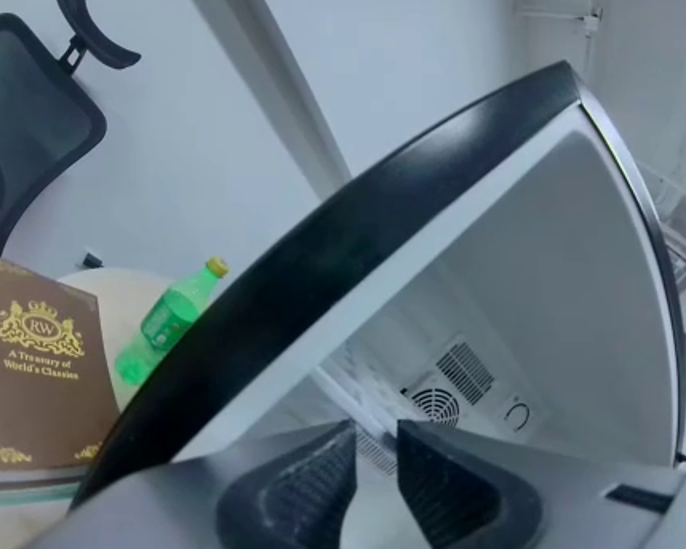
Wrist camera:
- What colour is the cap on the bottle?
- Yellow
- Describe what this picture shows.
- A tilted view past two dark gripper fingers shows an open appliance with a pale, vented interior, with a bottle, a book and part of a chair off to the left.
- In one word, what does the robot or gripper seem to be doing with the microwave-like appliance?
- Opening
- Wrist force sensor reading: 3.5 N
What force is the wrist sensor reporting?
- 3.5 N
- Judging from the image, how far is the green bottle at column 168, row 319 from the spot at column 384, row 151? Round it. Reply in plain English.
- In the real scene, the green bottle at column 168, row 319 and the spot at column 384, row 151 are separated by 113 cm, point to point.
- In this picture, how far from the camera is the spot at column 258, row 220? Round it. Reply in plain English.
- In camera coordinates, the spot at column 258, row 220 has a depth of 117 cm.
